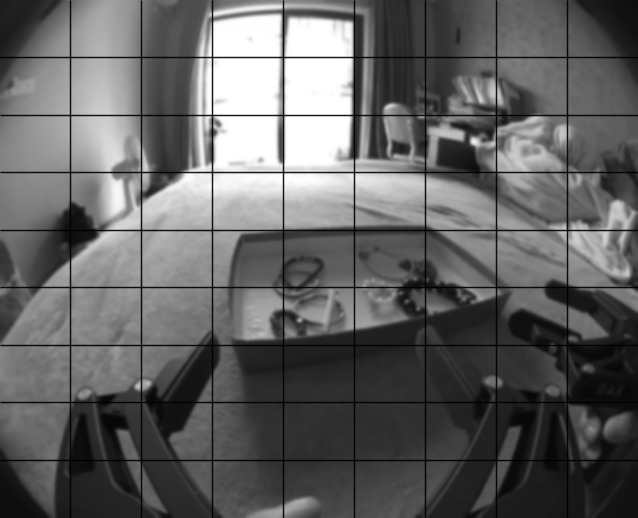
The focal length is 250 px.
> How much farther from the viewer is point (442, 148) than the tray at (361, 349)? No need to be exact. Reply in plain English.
Approximately 0.9 metres.
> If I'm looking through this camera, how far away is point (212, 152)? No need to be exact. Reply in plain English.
2.4 metres.
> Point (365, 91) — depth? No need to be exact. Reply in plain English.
That's 2.0 metres.
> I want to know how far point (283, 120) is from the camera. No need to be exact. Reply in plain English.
Looks like 2.3 metres.
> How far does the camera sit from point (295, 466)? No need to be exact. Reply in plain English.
Maybe 0.1 metres.
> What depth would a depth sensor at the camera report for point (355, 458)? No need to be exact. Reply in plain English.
Roughly 0.1 metres from the viewpoint.
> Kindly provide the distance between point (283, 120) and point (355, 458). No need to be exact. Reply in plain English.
The distance is about 2.8 metres.
